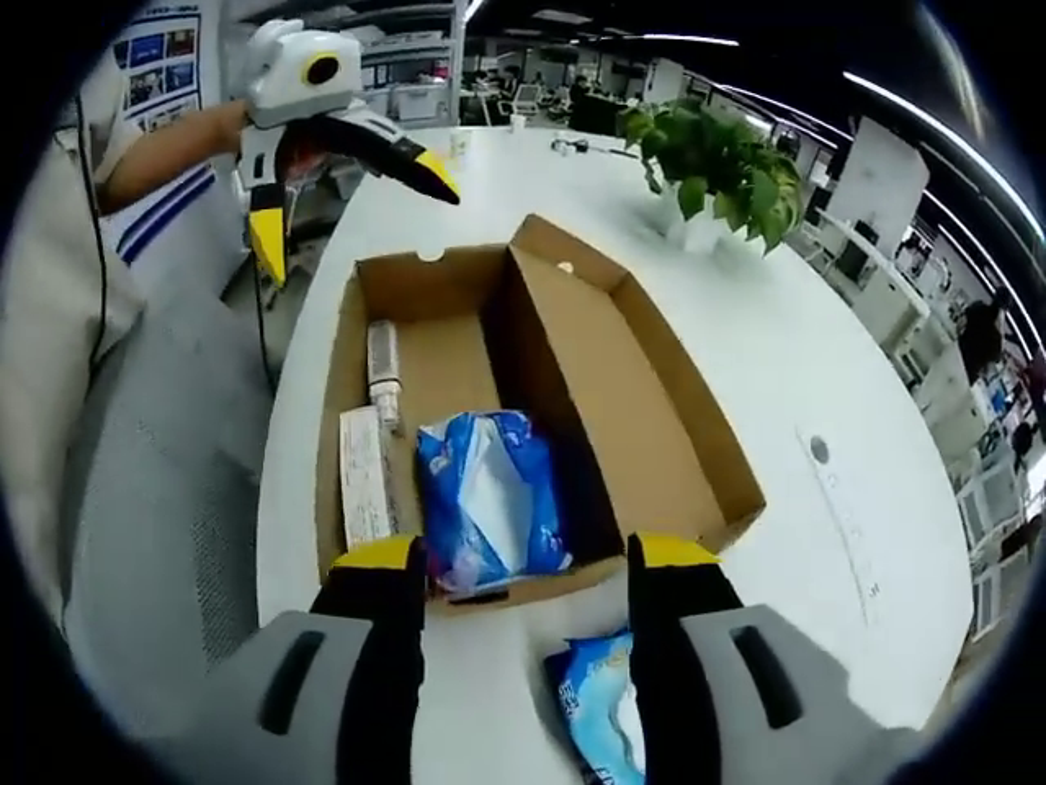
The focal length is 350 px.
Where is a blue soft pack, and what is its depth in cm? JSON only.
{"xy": [491, 497], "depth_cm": 19.8}
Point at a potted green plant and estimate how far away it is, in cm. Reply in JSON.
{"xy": [719, 156], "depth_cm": 38.1}
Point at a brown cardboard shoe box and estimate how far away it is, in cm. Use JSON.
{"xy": [654, 376], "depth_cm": 32.6}
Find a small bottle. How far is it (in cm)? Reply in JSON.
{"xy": [384, 376], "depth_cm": 27.7}
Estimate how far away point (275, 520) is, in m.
0.212
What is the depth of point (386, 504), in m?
0.181
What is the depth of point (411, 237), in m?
0.489
